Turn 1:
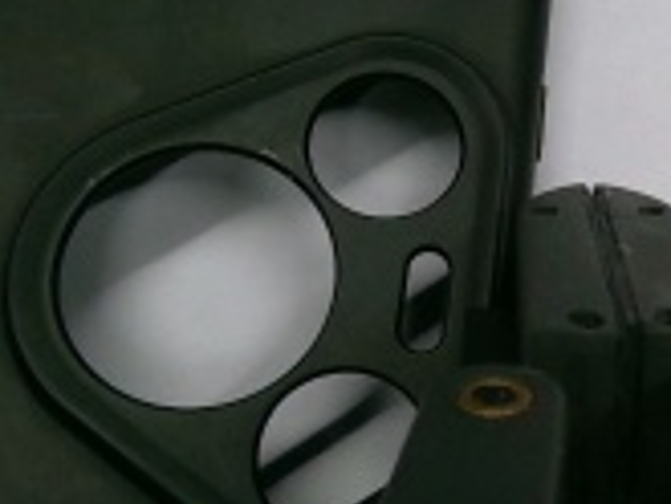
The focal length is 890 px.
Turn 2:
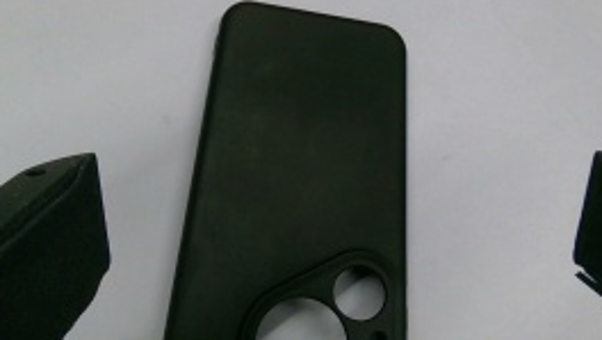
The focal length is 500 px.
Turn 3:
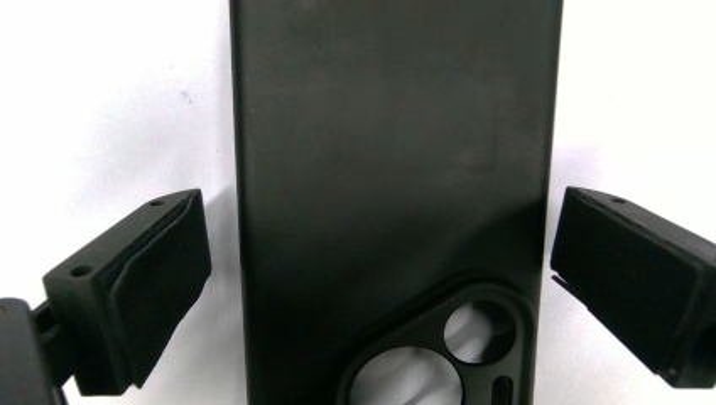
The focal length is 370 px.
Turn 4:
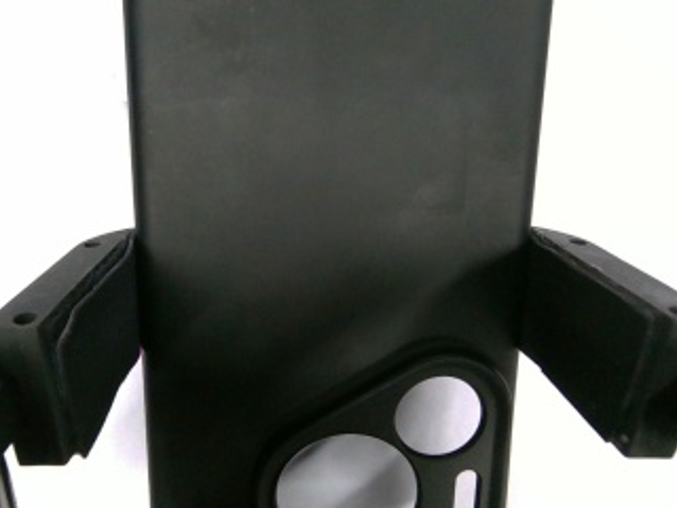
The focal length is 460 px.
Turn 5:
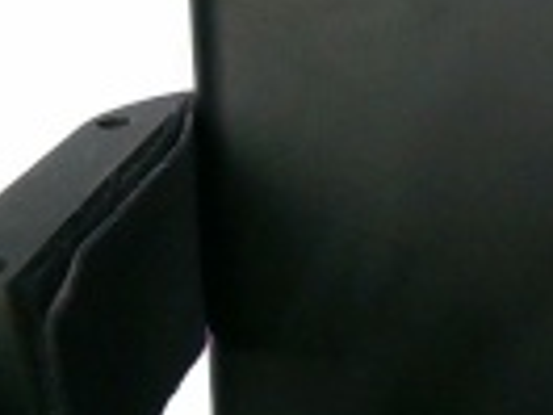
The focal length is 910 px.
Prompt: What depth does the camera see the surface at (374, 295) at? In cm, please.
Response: 8.4

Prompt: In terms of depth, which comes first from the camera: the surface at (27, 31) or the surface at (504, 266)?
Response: surface at (504, 266)

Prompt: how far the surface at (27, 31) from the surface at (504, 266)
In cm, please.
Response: 14.7

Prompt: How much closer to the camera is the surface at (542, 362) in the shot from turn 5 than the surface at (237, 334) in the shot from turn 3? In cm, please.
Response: 2.5

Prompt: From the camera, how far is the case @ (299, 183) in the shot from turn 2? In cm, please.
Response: 17.9

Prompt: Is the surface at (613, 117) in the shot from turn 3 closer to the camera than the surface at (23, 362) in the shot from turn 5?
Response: No.

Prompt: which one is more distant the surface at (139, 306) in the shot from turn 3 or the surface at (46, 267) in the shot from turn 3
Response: surface at (46, 267) in the shot from turn 3

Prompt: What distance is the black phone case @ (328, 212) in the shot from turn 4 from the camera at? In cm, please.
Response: 8.1

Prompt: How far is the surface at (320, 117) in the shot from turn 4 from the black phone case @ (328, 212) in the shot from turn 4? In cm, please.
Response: 1.6

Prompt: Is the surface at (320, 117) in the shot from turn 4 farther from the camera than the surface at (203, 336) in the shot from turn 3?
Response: No.

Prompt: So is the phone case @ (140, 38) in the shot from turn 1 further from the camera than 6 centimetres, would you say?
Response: Yes.

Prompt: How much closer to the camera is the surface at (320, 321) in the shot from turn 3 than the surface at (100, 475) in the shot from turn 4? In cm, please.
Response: 3.4

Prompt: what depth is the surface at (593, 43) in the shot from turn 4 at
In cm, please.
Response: 11.8

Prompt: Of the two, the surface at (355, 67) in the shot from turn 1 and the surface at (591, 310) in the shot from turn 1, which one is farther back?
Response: surface at (355, 67) in the shot from turn 1

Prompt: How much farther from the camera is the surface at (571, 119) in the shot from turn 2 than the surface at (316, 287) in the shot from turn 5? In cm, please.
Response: 13.5

